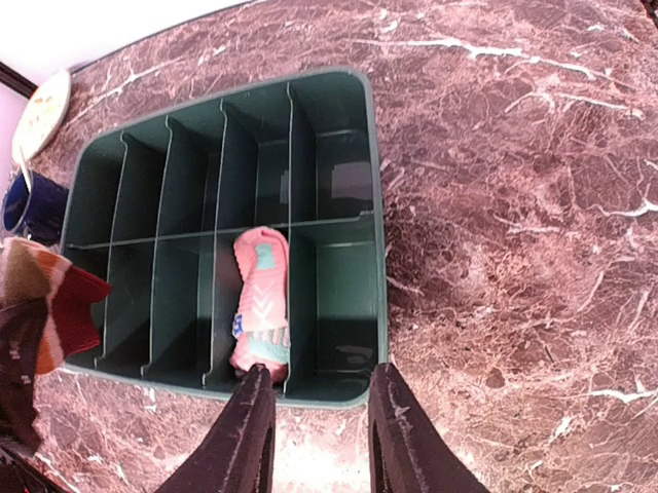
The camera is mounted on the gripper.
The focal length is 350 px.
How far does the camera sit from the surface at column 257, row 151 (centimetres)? 33.4 centimetres or so.
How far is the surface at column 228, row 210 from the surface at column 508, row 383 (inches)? Straight line: 10.3 inches.
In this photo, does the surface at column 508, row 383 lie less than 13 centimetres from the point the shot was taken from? nope
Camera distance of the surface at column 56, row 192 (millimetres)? The depth is 371 millimetres.
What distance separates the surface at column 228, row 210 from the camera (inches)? The camera is 10.7 inches from the surface at column 228, row 210.
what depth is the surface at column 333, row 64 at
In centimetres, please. 34.3 centimetres from the camera.
